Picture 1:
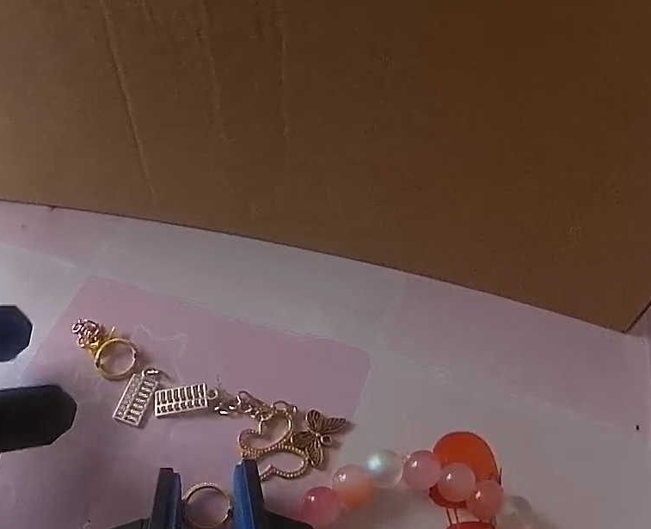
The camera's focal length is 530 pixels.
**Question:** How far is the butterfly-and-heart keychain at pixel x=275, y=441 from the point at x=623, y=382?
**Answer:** 122 millimetres

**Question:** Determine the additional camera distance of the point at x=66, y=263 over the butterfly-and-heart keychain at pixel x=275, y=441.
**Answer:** 39 millimetres

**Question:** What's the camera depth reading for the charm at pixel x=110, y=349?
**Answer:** 154 millimetres

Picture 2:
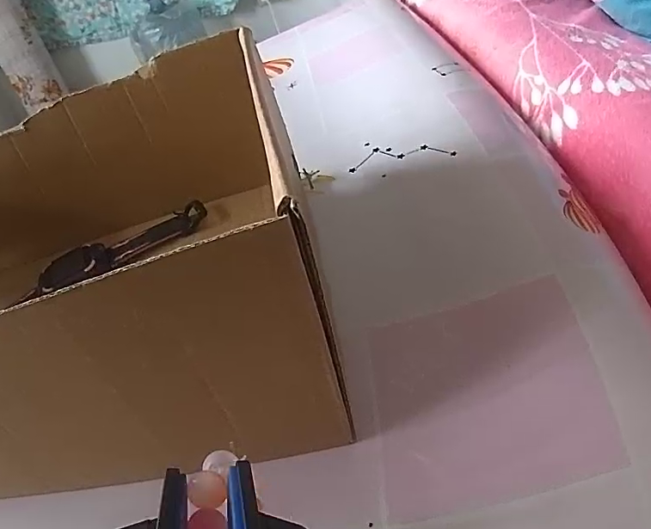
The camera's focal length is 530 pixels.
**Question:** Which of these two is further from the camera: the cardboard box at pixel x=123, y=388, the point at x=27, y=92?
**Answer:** The point at x=27, y=92

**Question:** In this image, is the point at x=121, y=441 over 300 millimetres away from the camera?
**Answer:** No

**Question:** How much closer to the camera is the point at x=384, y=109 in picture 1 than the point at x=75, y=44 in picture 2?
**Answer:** 1686 millimetres

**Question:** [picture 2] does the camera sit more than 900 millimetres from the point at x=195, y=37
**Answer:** Yes

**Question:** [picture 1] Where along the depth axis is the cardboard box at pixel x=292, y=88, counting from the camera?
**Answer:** 139 millimetres

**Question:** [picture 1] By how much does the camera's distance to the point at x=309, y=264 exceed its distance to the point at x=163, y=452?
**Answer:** 51 millimetres

